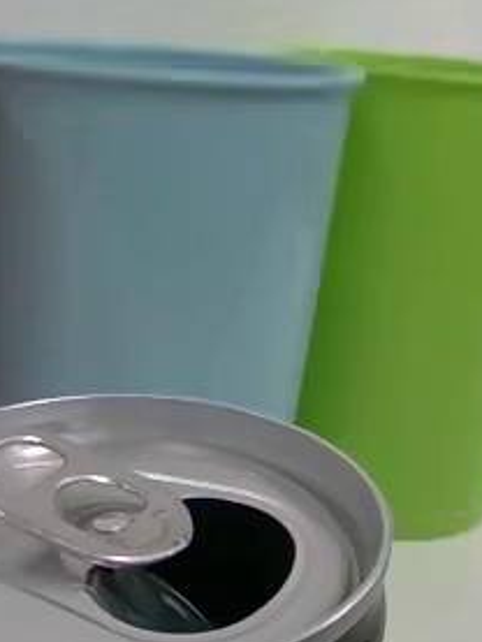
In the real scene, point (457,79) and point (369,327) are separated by 109 millimeters, point to point.
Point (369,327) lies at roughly 428 millimeters from the camera.
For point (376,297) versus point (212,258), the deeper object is point (376,297).
